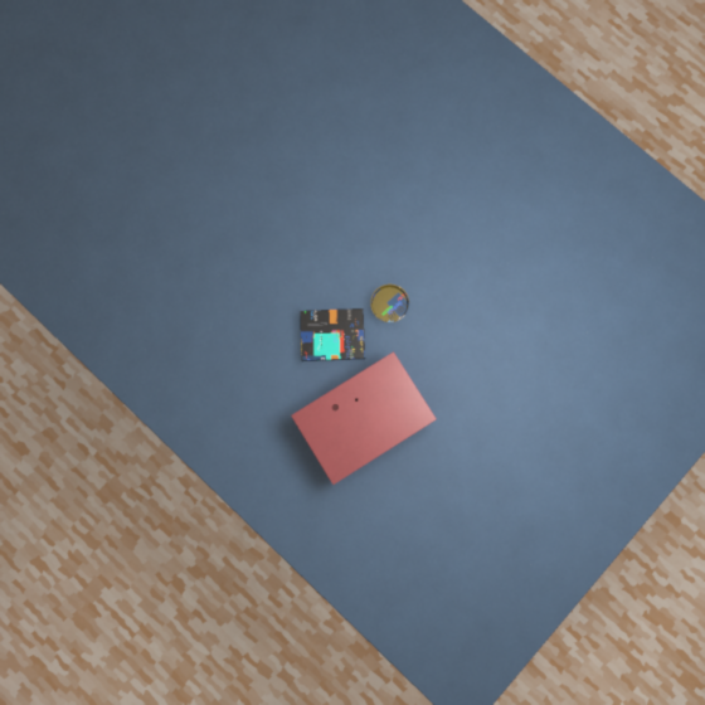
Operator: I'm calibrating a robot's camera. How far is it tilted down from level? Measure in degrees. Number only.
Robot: 83
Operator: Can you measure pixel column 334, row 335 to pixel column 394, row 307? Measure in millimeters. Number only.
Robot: 120
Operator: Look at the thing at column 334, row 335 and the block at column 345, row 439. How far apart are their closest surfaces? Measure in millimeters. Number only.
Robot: 20
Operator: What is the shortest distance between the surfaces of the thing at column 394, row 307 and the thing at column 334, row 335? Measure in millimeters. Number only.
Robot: 14
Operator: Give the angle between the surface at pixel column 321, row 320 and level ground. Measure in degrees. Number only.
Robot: 0
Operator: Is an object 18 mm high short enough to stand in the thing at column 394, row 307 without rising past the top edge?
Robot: no
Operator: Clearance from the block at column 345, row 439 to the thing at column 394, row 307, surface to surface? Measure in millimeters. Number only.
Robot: 59
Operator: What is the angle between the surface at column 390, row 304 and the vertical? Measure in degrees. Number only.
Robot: 90
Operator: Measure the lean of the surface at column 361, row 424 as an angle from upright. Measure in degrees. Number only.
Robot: 90
